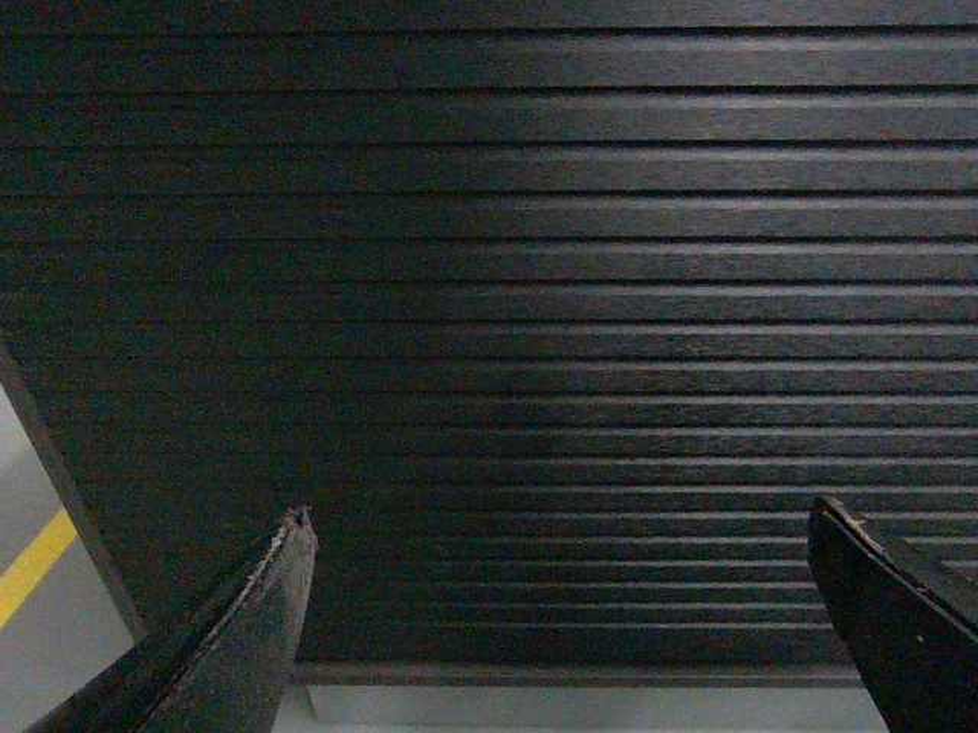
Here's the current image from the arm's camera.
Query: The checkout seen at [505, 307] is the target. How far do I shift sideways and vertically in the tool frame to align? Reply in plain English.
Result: To center the checkout seen at [505, 307] on the tool axis, the gripper moves 0.7cm to the left and 6.4cm down.
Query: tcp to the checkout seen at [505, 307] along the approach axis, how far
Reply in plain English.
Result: The along-axis distance from the fingertips to the checkout seen at [505, 307] works out to 22.5cm.
